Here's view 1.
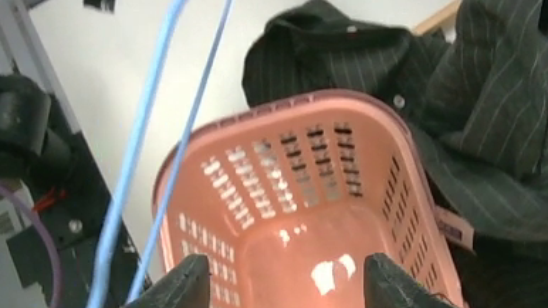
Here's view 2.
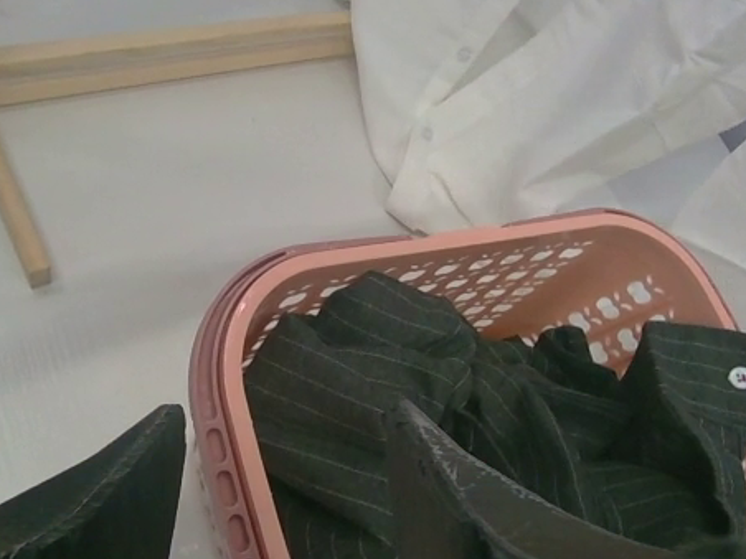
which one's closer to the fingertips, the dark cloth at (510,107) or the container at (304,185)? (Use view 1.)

The dark cloth.

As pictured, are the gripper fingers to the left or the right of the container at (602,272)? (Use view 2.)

Left.

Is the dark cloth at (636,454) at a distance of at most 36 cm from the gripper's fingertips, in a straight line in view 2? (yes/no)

Yes.

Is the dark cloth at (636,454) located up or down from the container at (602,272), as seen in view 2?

Down.

